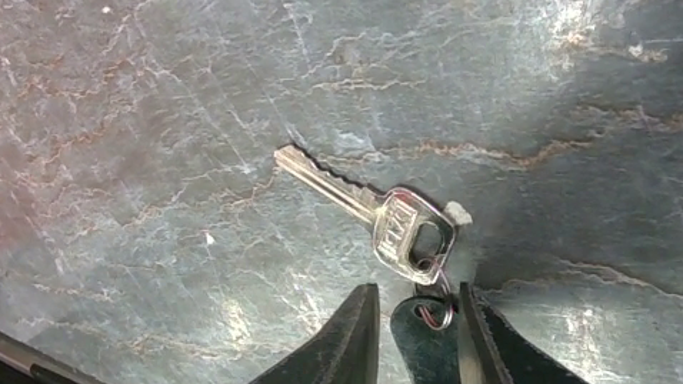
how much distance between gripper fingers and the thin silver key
Roughly 0.9 inches.
